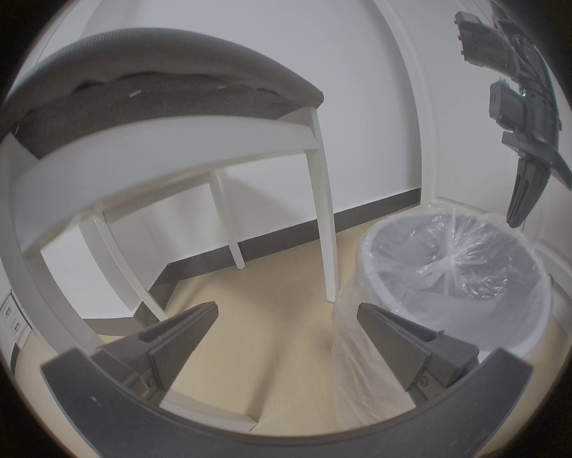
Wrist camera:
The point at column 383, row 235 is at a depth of 19 cm.
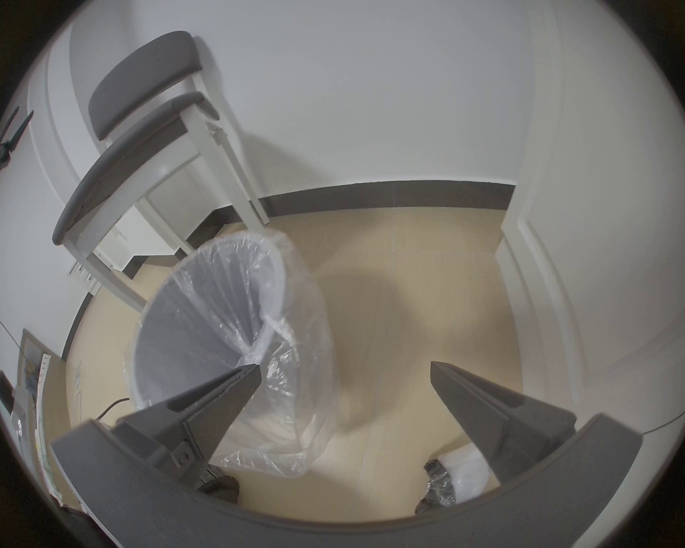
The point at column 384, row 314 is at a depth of 36 cm.
